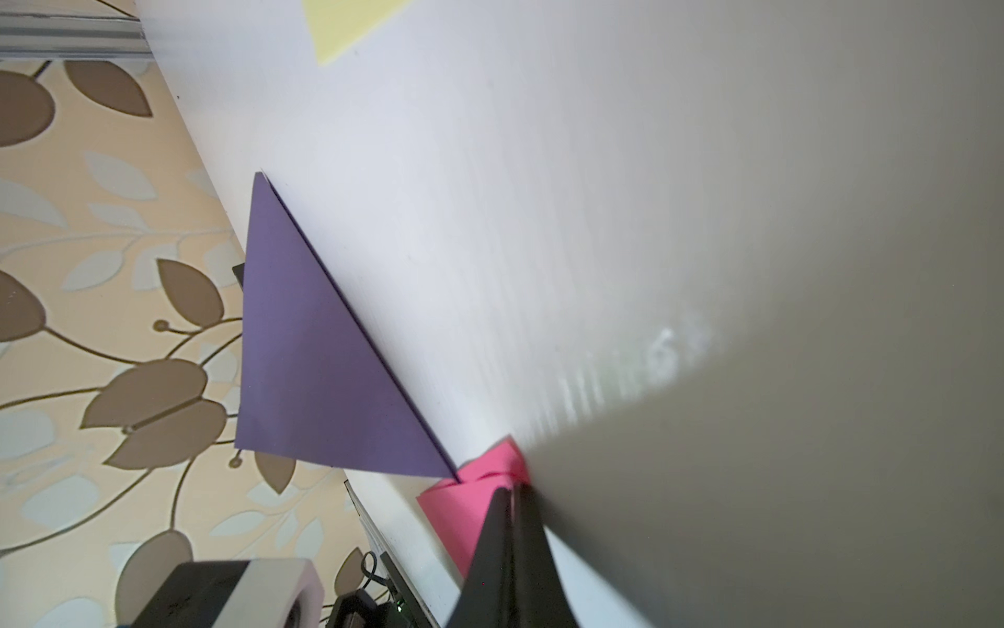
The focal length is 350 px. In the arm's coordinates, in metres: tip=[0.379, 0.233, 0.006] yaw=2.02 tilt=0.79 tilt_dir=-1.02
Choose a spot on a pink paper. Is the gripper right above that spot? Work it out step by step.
Pink paper: at (463, 511)
Going straight down, the gripper lands at: (516, 503)
Offset right in the picture ≈ -0.028 m
Offset up in the picture ≈ -0.038 m
Picture right, in the arm's axes = (cos(yaw), sin(yaw)) = (cos(2.02), sin(2.02)) = (-0.434, 0.901)
Picture up, in the arm's axes = (-sin(yaw), cos(yaw)) = (-0.901, -0.434)
Move = offset right · picture right + offset up · picture up = -0.028 · (-0.434, 0.901) + (-0.038) · (-0.901, -0.434) = (0.046, -0.009) m
Goal = tip + move = (0.379, 0.233) + (0.046, -0.009) = (0.425, 0.224) m
Length of the move = √(0.046² + (-0.009)²) = 0.047 m
Lined up (within 0.02 m)? 0.047 ≥ 0.02, so no
